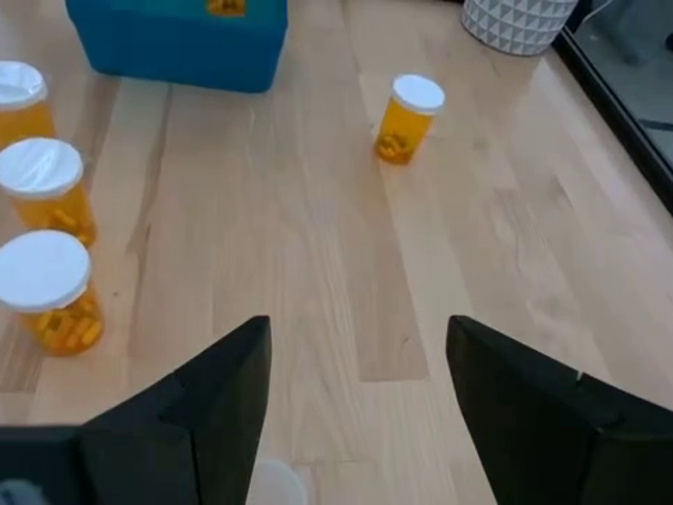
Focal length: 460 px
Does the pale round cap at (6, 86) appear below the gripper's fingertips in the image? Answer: no
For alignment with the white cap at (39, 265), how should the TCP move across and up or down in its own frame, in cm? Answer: 14.4 centimetres to the left / 2.6 centimetres down
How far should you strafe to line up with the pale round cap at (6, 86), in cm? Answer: 20.8 centimetres to the left
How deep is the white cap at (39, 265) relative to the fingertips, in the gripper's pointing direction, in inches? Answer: 4.2 inches
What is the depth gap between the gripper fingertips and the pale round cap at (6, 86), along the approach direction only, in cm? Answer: 21.1 centimetres
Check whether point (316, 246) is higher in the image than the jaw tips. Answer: yes
